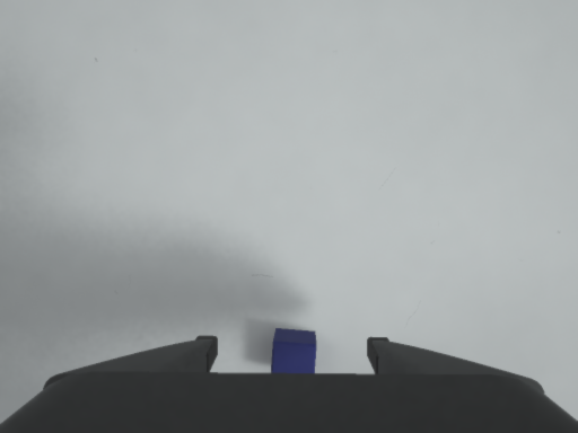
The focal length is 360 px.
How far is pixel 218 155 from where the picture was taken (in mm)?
179

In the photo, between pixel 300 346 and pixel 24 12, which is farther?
pixel 24 12

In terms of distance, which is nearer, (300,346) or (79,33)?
(300,346)

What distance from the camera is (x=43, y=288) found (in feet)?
0.601

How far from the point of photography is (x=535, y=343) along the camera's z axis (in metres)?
0.175

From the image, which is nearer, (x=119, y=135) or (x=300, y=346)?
(x=300, y=346)

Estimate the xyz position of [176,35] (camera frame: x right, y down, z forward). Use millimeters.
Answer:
(-56, -90, 179)

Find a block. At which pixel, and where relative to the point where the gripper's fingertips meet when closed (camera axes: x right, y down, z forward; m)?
[294,351], offset (0.001, 0.009, 0.020)

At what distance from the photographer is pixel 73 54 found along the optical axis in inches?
7.13

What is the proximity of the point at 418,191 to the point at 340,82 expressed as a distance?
6.5 cm

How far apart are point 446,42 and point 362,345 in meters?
0.154

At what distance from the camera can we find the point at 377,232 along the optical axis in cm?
17.7

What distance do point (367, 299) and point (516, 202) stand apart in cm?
8.6

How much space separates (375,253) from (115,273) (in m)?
0.130

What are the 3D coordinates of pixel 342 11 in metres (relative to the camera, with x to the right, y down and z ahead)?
(0.026, -0.100, 0.176)

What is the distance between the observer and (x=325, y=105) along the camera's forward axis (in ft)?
0.581

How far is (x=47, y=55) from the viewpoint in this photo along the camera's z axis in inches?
7.15

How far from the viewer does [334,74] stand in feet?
0.580
